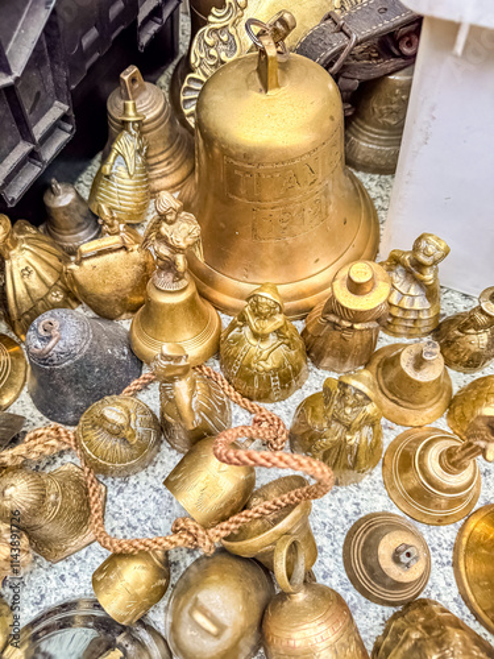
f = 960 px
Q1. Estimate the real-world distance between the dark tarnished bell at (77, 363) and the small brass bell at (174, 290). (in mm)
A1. 76

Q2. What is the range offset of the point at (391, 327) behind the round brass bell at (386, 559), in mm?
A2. 102

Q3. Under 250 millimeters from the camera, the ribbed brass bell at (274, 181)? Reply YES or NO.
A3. NO

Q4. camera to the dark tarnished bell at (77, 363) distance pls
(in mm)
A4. 598

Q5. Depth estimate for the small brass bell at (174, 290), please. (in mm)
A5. 606

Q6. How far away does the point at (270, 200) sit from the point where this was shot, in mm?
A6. 609

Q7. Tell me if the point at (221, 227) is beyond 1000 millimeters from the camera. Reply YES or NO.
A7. NO

